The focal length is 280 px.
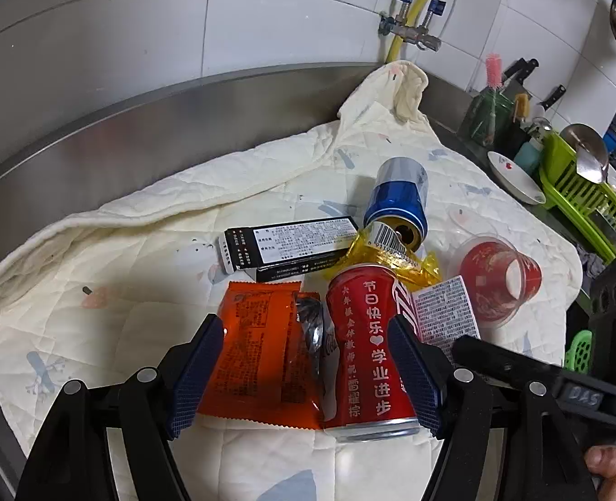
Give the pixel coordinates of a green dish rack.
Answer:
[591,198]

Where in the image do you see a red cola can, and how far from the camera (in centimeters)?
(366, 353), 14.2 centimeters

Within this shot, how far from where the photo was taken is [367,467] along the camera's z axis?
14.9 centimetres

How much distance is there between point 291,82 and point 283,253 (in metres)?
0.226

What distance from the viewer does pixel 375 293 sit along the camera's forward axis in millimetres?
167

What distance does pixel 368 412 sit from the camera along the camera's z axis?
0.123 m

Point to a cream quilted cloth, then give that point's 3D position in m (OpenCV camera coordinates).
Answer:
(123, 280), at (-0.154, 0.026, 0.197)

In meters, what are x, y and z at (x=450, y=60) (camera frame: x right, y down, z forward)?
(0.379, -0.501, 0.543)

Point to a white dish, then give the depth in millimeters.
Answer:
(516, 177), 541 millimeters

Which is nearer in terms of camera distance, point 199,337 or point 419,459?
point 199,337

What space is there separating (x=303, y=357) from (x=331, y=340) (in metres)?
0.020

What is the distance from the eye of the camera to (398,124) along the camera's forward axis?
0.513m

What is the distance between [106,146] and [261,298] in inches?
7.10

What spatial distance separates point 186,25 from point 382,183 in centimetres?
25.1

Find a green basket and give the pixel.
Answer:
(579, 350)

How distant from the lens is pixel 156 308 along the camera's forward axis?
0.192 m

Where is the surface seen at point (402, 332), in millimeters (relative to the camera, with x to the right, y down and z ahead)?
(36, 32, 101)

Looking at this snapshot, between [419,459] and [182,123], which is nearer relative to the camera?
[419,459]

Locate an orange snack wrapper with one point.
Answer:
(259,353)

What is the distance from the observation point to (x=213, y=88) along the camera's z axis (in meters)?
0.229

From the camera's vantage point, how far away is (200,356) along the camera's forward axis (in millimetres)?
88

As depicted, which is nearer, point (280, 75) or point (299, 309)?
point (299, 309)

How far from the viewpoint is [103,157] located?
179 mm
